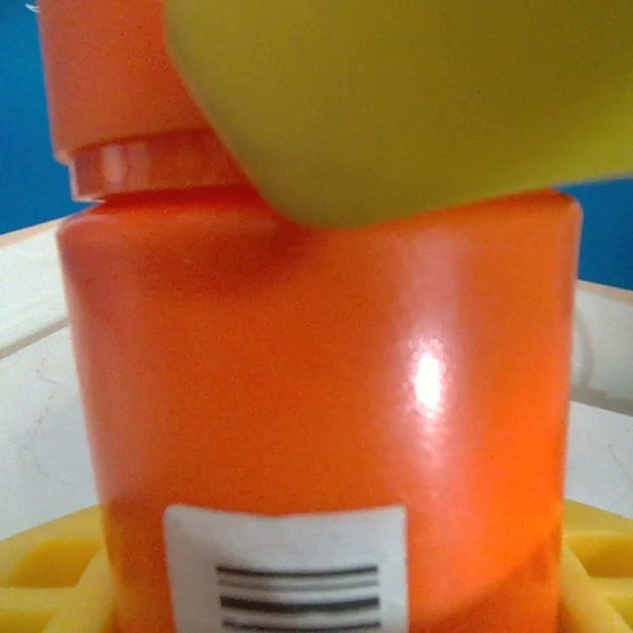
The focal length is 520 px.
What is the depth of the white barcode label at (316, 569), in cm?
5.2
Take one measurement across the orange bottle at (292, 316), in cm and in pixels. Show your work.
Physical span ≈ 5.1 cm
Edges: (71, 316), (570, 316)
Span in the image = 570 - 71 = 499 px
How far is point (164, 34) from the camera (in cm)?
4.4
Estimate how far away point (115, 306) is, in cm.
4.8
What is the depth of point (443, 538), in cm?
4.9
